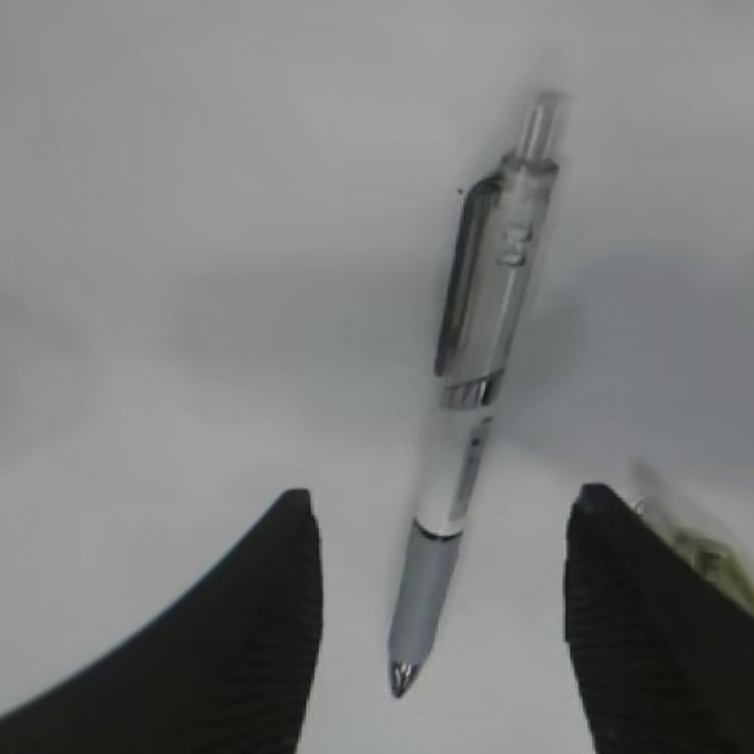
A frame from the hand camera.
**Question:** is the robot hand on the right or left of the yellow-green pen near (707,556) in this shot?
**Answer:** Left.

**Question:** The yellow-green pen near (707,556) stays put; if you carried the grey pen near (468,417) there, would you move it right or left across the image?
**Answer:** Right.

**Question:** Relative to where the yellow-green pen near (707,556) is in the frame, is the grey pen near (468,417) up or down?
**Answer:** Up.

